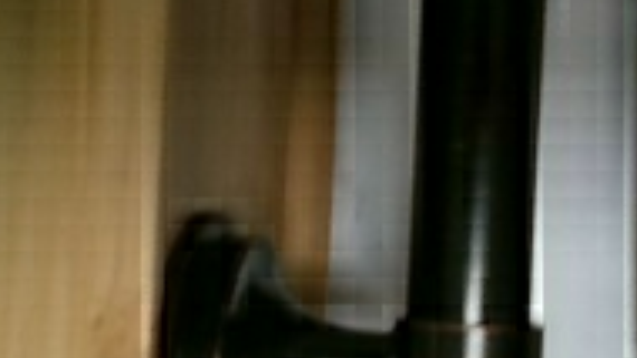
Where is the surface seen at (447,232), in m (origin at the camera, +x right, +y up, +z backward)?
(0.021, -0.009, -0.169)

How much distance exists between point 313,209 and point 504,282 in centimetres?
9.1

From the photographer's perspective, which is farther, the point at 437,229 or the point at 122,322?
the point at 437,229

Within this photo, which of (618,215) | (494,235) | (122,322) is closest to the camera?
(122,322)

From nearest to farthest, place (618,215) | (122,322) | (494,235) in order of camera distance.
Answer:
(122,322) < (494,235) < (618,215)

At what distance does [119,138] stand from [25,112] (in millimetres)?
13

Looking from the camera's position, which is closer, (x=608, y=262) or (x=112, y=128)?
(x=112, y=128)

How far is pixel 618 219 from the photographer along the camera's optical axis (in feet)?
0.81

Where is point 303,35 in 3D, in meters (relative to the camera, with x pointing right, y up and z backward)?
(-0.003, 0.034, -0.244)

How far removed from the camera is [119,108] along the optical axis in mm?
138

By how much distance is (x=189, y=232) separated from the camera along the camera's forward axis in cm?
16.4

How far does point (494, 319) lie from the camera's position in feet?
0.55

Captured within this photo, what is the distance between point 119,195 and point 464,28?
0.07m

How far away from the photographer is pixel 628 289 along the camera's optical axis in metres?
0.25

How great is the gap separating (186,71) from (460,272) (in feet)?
0.18

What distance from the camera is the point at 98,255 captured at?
13.7 centimetres

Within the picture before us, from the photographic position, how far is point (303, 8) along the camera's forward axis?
0.24 metres

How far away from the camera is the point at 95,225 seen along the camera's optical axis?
0.452 feet

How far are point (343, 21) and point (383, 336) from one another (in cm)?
11.0

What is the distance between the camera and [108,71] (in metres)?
0.14

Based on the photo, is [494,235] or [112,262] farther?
[494,235]

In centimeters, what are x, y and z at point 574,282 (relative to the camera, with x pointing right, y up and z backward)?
(6.3, -2.5, -24.9)

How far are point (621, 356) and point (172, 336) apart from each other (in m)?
0.13
